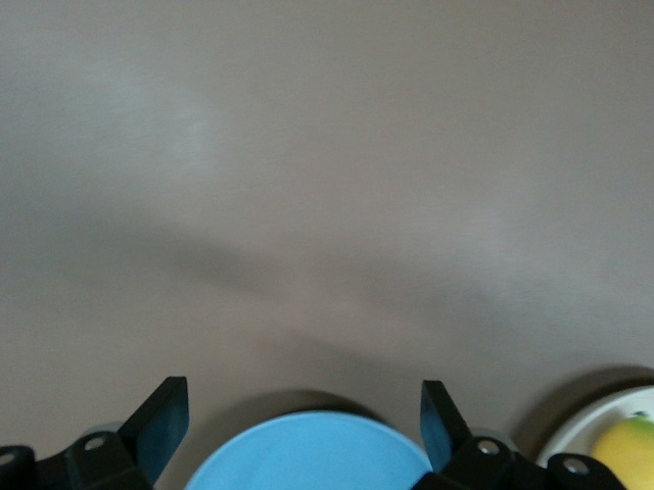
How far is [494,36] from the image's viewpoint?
265mm

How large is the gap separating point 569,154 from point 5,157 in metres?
0.38

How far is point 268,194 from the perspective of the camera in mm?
267

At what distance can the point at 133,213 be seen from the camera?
0.862ft

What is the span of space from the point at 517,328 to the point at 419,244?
0.324 ft

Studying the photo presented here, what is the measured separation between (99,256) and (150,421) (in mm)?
184

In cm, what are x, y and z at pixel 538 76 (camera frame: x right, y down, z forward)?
(14.3, -11.9, 27.0)

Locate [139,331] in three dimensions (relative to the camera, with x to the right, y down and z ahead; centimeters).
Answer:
(-13.2, 5.7, 27.3)

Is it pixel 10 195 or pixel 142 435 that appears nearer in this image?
pixel 142 435

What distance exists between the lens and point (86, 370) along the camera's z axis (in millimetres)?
274

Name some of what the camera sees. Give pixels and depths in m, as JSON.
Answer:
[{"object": "lemon", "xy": [624, 454], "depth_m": 0.278}]

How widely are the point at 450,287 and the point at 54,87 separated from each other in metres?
0.29

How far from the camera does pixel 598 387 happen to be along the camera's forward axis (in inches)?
11.92

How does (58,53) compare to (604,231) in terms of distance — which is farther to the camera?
(604,231)

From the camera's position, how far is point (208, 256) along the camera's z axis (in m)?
0.27

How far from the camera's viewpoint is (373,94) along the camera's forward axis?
10.38 inches

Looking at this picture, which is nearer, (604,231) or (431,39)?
(431,39)

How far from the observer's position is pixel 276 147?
26.4 centimetres
